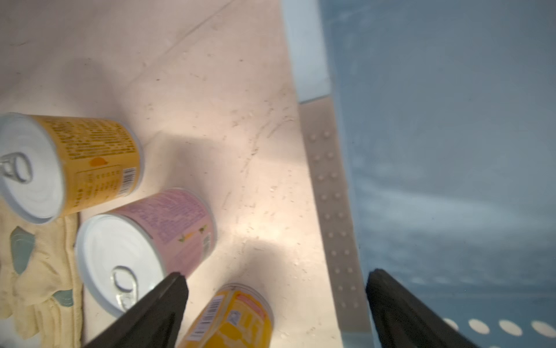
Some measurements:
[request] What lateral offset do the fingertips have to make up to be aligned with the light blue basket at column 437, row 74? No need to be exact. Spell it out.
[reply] Right four inches
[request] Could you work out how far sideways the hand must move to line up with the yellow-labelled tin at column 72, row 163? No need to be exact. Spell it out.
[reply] Left six inches
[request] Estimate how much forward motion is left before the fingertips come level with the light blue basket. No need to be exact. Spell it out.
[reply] Three inches
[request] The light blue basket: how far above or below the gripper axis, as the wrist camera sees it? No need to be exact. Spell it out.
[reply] Up three inches
